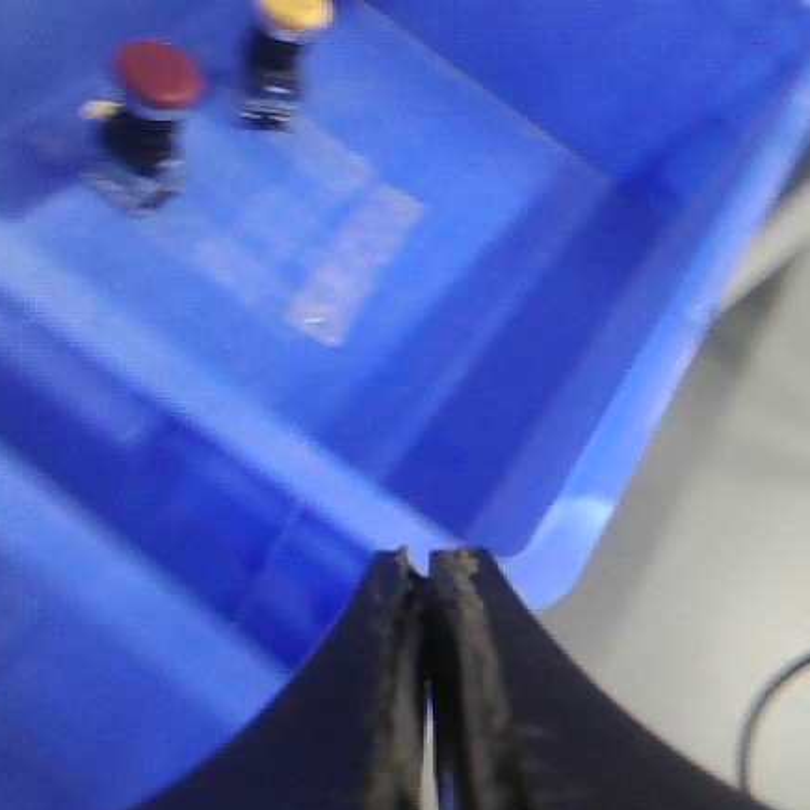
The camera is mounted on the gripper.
(1) Set the gripper width for the red button: how wide is it?
[a] 0.004 metres [b] 0.018 metres [c] 0.008 metres [d] 0.037 metres
Solution: [d] 0.037 metres
(2) If I'm looking through this camera, how far away is the red button?
[a] 0.404 metres [b] 0.210 metres
Solution: [a] 0.404 metres
(3) dist the red button located at (156, 73) to the blue crate located at (132, 444)?
[a] 0.541 metres [b] 0.229 metres [c] 0.352 metres [d] 0.831 metres
Solution: [b] 0.229 metres
